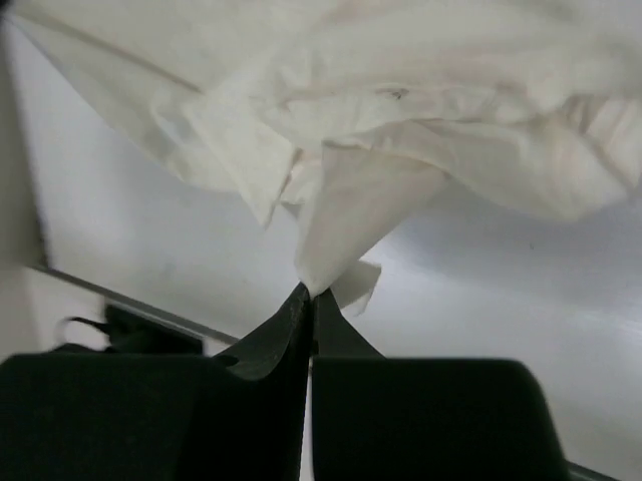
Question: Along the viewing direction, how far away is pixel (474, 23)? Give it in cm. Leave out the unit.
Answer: 29.4

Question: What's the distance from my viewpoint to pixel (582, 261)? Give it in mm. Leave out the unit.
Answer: 315

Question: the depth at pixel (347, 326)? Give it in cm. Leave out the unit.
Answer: 10.0

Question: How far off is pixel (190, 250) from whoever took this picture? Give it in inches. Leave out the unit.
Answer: 20.0

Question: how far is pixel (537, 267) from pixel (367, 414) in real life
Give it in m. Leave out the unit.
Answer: 0.346

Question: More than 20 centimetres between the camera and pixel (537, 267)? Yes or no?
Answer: Yes

